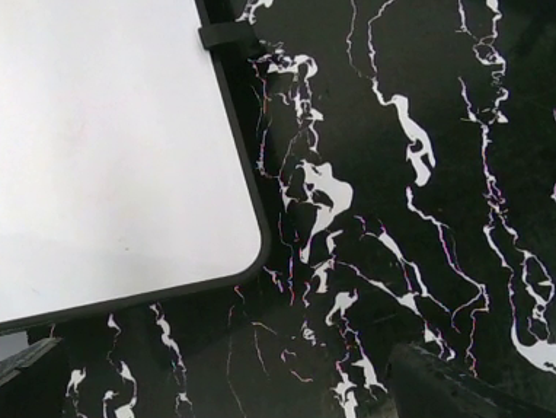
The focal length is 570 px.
Relative to my gripper, is the whiteboard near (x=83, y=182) on the left or the right?
a) right b) left
Answer:
b)
With 290 millimetres more along my pointing direction, would I still be short of the whiteboard?
a) Yes b) No
Answer:
b)
